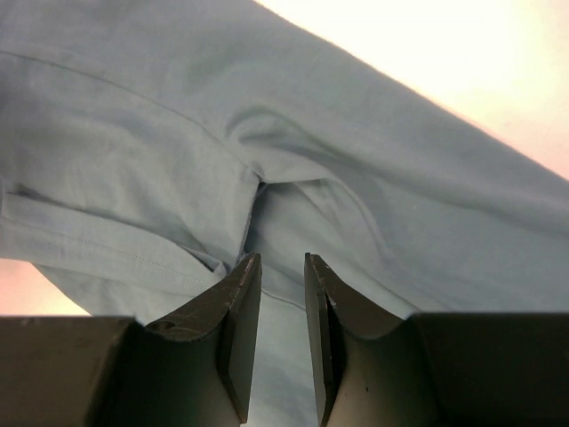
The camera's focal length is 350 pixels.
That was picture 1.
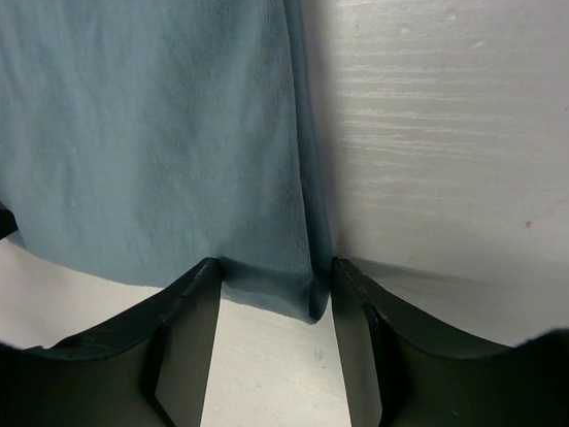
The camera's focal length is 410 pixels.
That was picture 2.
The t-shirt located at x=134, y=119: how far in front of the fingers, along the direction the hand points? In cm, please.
6.0
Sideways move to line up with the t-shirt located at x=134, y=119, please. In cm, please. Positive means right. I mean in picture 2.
-6.0
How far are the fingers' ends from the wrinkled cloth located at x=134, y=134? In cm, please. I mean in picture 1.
15.5
